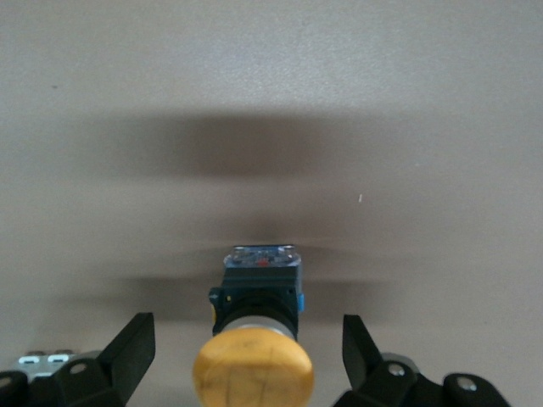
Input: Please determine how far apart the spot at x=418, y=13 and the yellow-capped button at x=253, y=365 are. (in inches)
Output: 6 inches
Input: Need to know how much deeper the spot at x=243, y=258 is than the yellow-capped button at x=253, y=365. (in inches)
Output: 2 inches
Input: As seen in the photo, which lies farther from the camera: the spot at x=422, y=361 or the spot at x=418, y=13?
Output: The spot at x=422, y=361
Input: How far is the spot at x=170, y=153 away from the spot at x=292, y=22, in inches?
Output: 3 inches
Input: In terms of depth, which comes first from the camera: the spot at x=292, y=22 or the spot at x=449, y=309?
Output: The spot at x=292, y=22
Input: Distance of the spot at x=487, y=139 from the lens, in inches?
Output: 6 inches
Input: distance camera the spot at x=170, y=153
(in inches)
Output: 6 inches
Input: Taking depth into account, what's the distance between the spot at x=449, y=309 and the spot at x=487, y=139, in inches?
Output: 4 inches
